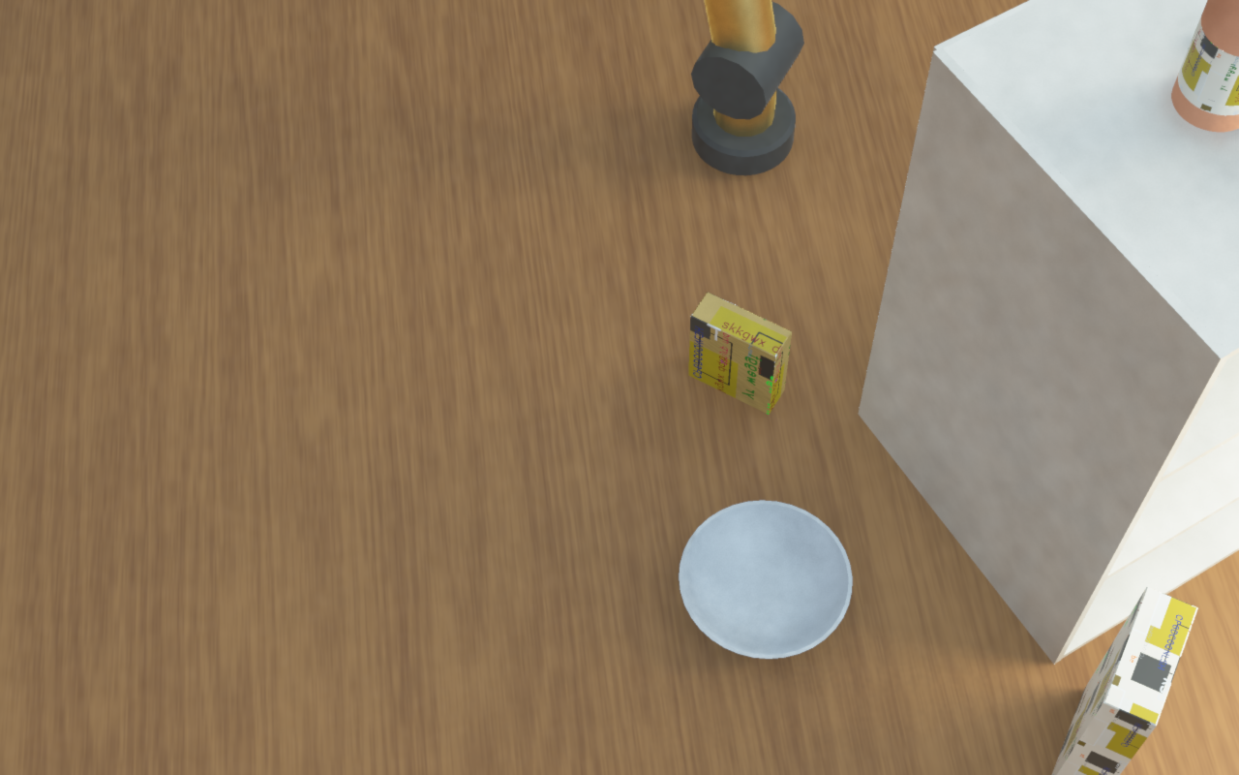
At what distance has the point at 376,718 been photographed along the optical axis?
126.1cm

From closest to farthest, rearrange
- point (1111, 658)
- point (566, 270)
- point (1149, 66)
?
point (1149, 66)
point (1111, 658)
point (566, 270)

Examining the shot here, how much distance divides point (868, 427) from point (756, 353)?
5.13 inches

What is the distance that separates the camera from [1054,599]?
122.0cm

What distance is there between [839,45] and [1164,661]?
29.59 inches

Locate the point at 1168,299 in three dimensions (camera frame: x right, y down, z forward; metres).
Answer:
(0.305, -0.049, 0.919)

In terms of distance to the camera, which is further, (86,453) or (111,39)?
(111,39)

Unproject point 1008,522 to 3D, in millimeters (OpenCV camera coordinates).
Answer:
(289, 100, 1230)

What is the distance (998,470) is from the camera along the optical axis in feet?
3.951

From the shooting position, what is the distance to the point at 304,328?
1447 mm

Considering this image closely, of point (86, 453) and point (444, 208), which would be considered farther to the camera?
point (444, 208)

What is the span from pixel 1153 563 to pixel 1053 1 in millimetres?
491

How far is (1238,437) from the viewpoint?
1.202 metres

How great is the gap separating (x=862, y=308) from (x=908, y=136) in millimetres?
202

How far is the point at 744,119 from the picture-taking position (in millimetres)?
1485

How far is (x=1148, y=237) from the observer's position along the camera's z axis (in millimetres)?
942

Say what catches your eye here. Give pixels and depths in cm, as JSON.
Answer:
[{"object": "box", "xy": [1128, 688], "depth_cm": 106.5}]

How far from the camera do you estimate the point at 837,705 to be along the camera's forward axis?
1.259 meters
